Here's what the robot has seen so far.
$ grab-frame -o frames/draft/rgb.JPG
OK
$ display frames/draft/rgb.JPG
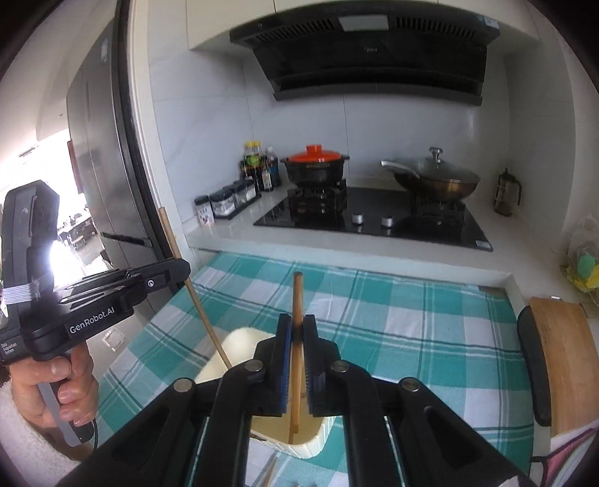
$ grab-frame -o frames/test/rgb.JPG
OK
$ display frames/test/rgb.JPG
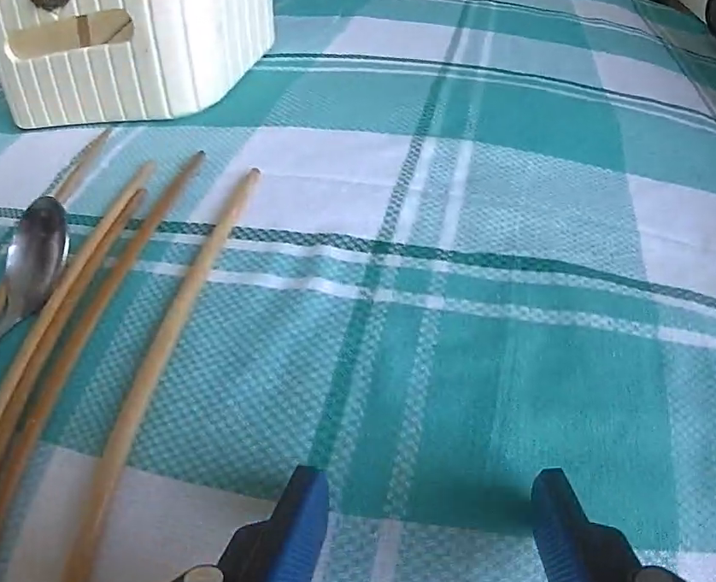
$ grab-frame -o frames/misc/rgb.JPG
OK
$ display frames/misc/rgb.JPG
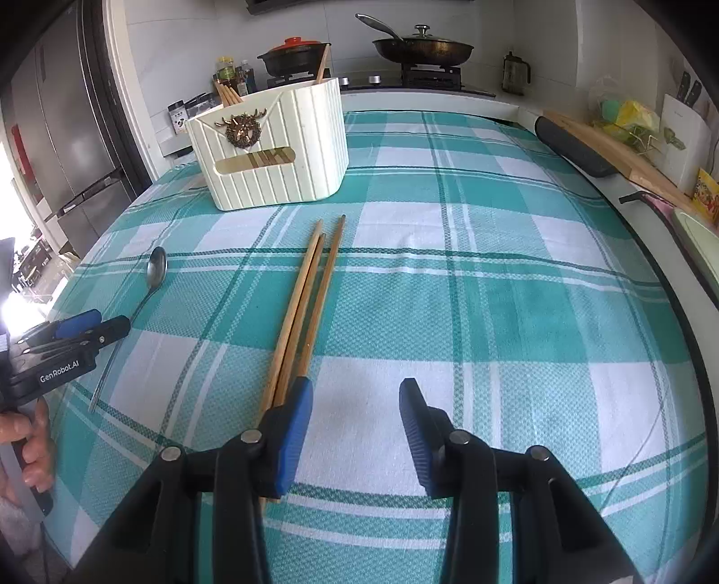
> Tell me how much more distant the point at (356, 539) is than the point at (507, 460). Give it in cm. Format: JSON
{"value_cm": 3.0}
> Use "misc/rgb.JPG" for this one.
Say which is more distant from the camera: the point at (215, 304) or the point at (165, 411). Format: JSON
{"value": "point at (215, 304)"}
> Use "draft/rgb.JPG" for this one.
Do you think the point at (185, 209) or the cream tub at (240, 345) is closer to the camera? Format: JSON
{"value": "cream tub at (240, 345)"}
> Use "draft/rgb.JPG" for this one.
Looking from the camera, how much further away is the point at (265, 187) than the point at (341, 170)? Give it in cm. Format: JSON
{"value_cm": 29.6}
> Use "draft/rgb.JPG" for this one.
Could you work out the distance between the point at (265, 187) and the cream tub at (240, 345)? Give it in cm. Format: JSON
{"value_cm": 88.5}
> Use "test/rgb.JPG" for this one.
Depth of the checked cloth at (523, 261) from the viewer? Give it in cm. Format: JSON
{"value_cm": 17.8}
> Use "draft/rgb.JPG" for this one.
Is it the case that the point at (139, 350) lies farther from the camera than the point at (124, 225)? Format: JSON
{"value": false}
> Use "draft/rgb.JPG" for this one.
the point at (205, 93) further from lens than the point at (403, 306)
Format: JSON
{"value": true}
